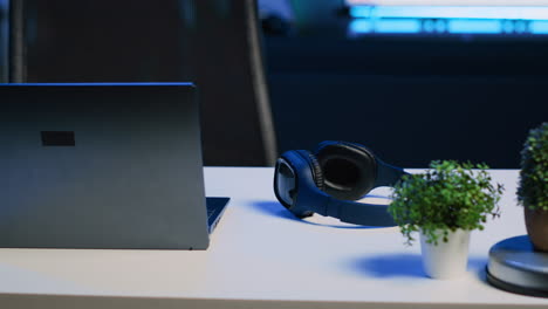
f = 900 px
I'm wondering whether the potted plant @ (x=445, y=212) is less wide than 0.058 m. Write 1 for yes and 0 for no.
0
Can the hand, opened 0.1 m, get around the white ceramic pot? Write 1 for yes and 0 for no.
1
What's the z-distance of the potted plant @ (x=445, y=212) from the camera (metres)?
0.996 m.
